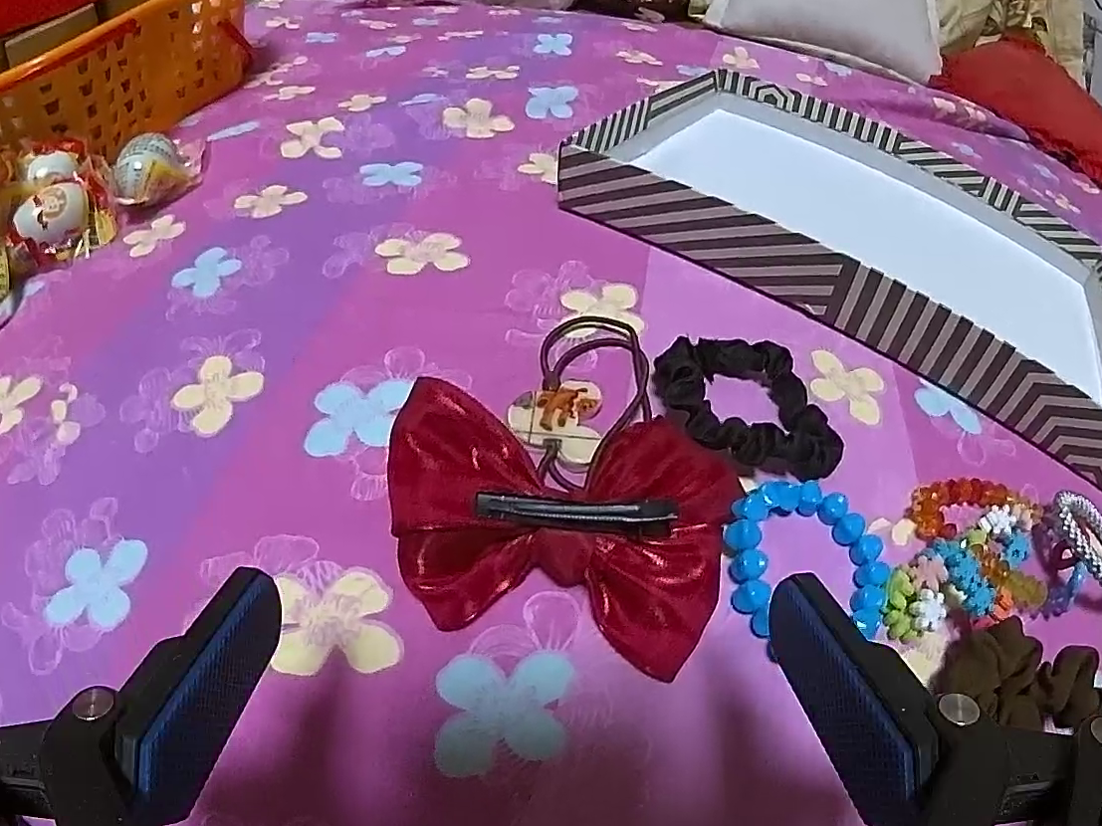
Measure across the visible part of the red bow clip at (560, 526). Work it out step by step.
True size ≈ 9.4 cm
Opposite edges: (389, 488), (719, 563)
Size in the image = sqrt((719 - 389)^2 + (563 - 488)^2) = 338 px
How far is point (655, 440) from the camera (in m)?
0.192
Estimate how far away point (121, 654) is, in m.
0.147
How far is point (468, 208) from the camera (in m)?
0.309
